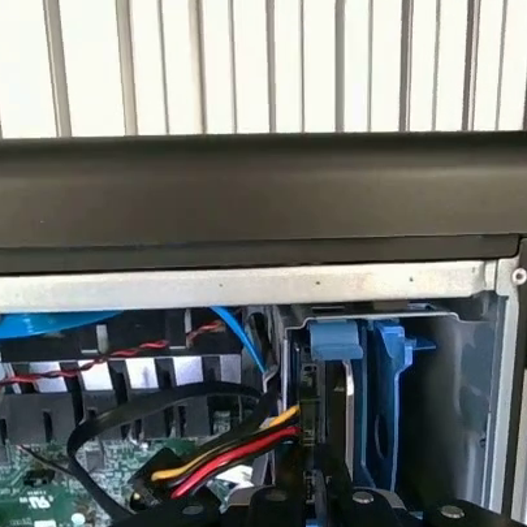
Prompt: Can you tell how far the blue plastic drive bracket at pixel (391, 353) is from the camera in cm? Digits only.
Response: 19.3

